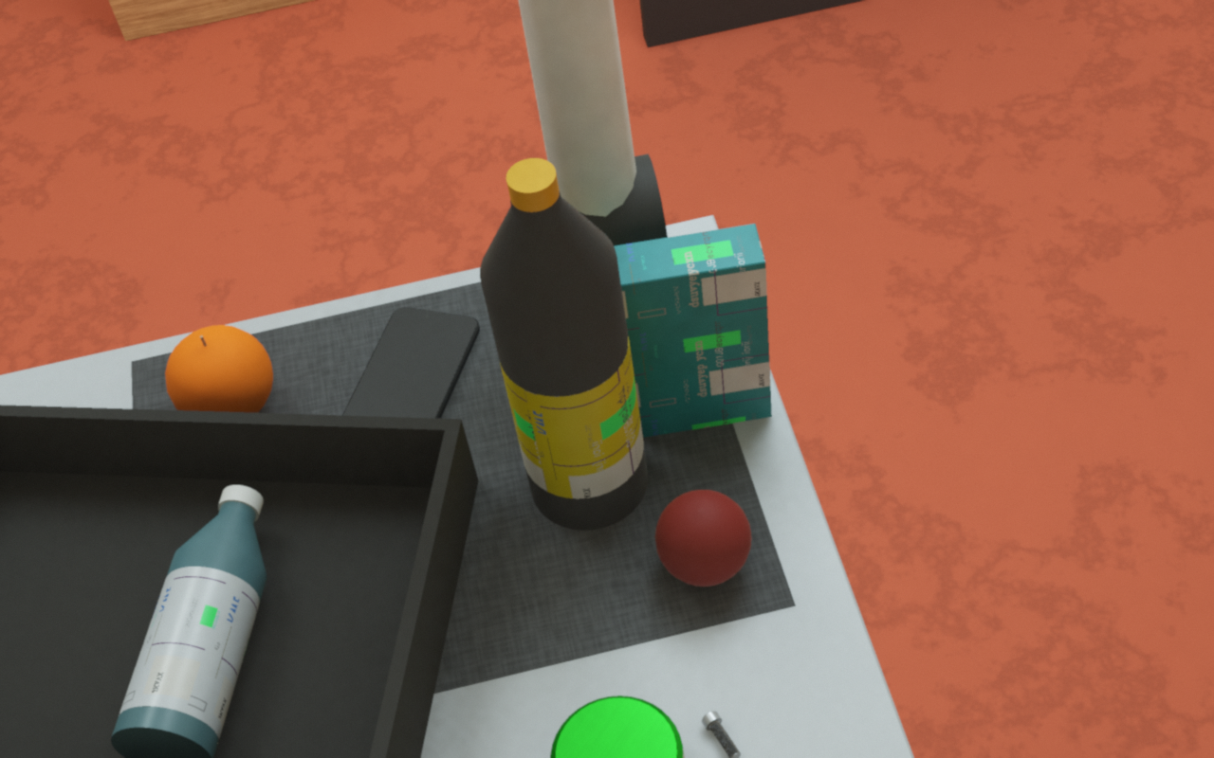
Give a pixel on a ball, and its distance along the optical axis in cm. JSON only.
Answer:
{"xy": [703, 537], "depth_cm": 107.6}

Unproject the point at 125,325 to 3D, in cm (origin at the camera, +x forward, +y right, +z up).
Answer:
(233.8, -70.4, 7.8)

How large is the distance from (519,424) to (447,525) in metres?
0.09

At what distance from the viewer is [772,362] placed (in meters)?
2.17

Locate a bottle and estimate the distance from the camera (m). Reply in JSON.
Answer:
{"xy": [196, 638], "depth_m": 1.060}

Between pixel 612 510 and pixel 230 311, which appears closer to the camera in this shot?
pixel 612 510

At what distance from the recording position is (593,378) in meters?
1.04

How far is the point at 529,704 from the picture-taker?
1.08 metres

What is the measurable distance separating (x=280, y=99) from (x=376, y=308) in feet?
4.62

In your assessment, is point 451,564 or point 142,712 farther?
point 451,564

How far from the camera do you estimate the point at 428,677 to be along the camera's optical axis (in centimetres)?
107.4

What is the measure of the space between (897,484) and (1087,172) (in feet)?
2.08

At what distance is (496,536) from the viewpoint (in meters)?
1.17

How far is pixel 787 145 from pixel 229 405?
1.40 meters

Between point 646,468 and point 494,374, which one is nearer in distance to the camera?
point 646,468

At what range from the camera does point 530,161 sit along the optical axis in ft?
3.15

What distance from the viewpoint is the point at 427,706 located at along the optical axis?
3.522ft

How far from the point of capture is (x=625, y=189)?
114.5 cm

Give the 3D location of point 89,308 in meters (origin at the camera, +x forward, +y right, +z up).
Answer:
(2.369, -0.766, 0.105)
